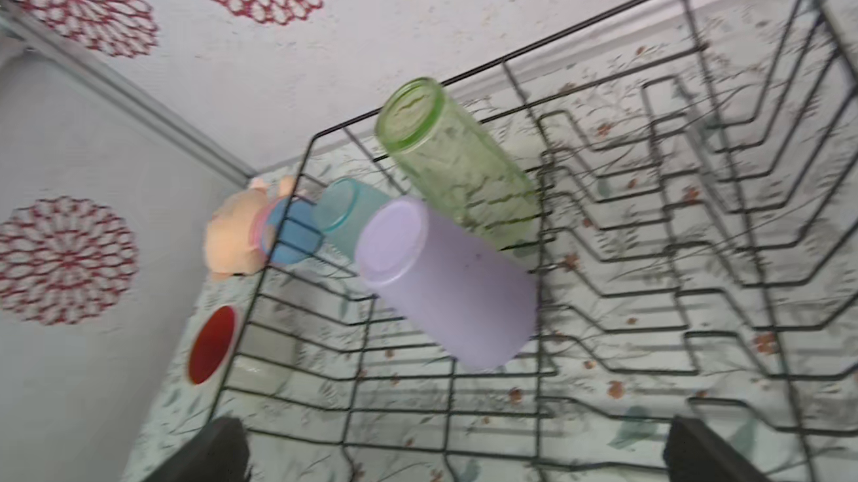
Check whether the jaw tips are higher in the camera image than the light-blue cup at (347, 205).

No.

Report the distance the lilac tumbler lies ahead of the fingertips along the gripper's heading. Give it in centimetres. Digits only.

16.4

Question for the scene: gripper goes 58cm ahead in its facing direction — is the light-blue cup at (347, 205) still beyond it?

No.

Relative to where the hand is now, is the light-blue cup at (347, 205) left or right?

left

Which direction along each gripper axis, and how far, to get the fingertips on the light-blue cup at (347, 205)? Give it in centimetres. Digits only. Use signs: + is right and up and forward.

-9.2, -9.2, 27.5

